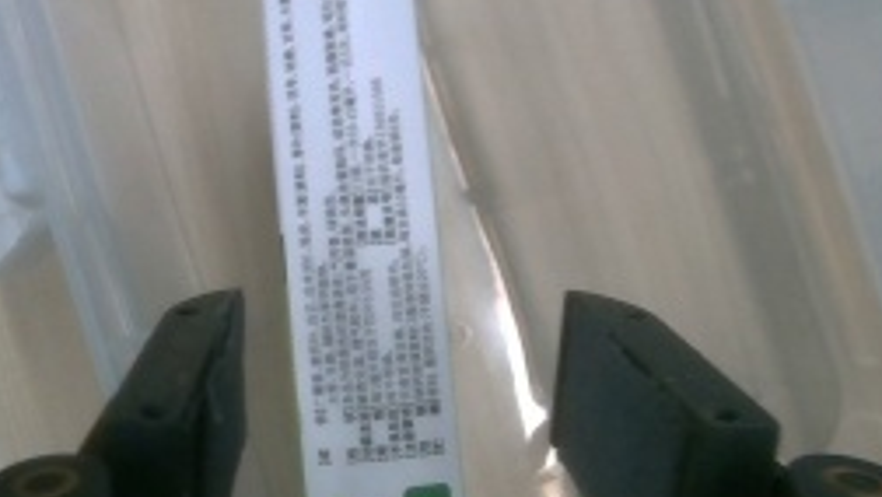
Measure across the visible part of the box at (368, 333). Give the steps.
True span ~ 2.7 cm
Endpoints: (290, 341), (443, 327)
Span in pixels = sqrt((443 - 290)**2 + (341 - 327)**2) = 154 px
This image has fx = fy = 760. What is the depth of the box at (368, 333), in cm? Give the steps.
Distance from the camera = focal length * true span / span in pixels = 760 * 2.7 / 154 = 13.3 cm
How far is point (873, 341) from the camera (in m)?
0.24
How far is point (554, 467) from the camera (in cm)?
23.4
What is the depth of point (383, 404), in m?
0.14
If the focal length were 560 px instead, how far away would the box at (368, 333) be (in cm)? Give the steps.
Distance from the camera = focal length * true span / span in pixels = 560 * 2.7 / 154 = 9.8 cm
